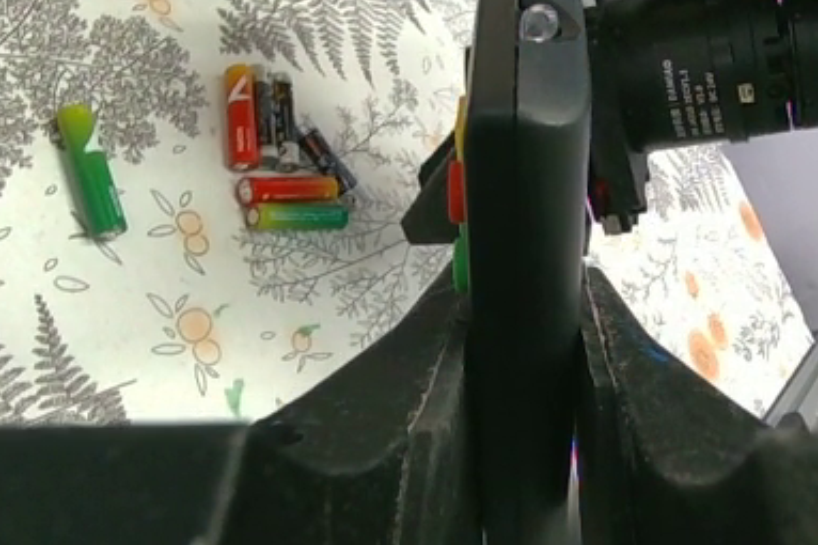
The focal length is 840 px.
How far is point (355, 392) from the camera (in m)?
0.09
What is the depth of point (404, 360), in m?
0.10
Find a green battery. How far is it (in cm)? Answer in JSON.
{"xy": [90, 174], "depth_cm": 25.8}
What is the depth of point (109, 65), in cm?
28.9
